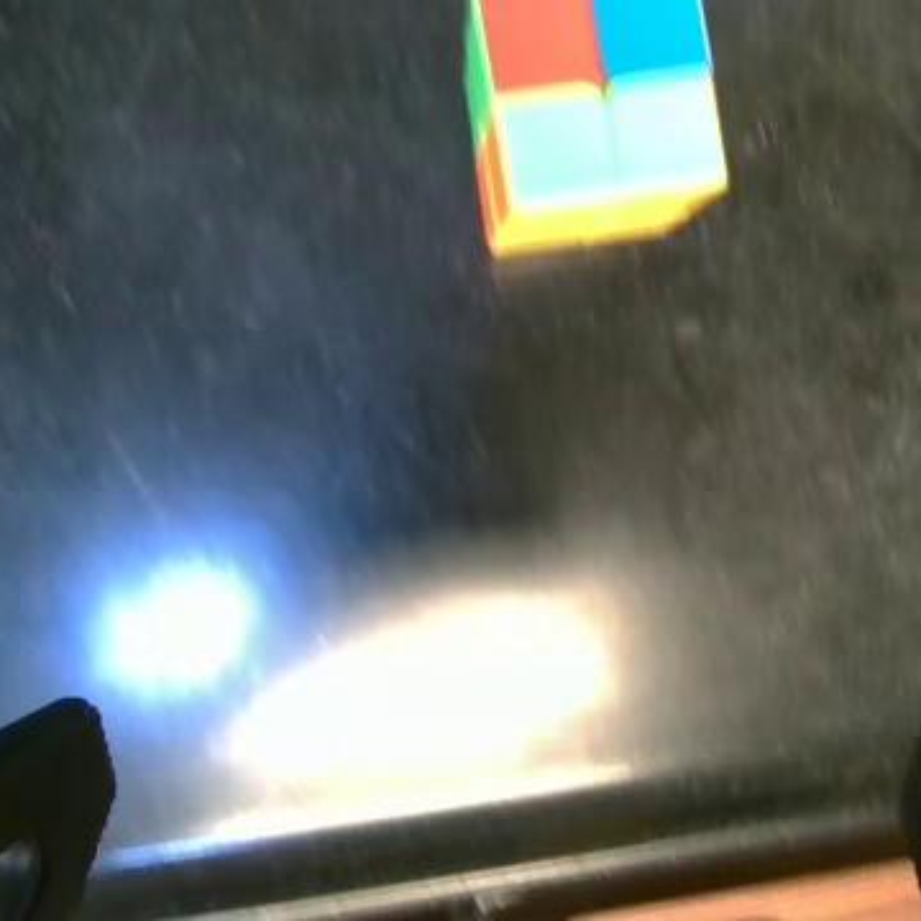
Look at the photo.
Question: How far does the colour cube sit from the gripper fingertips?
a. 3 in
b. 1 in
c. 6 in
d. 2 in
Answer: c

